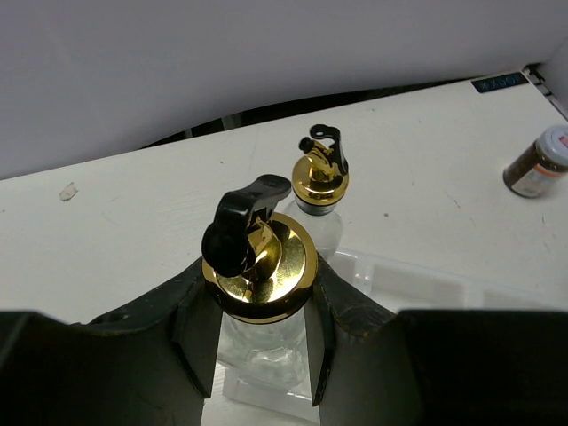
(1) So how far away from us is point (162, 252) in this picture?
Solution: Looks like 0.474m.
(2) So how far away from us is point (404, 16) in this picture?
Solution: Looks like 0.514m.
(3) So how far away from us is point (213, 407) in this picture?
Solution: Looks like 0.390m.
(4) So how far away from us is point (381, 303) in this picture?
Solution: Looks like 0.441m.
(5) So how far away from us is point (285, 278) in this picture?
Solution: Looks like 0.116m.
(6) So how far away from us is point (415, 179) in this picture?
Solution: Looks like 0.539m.
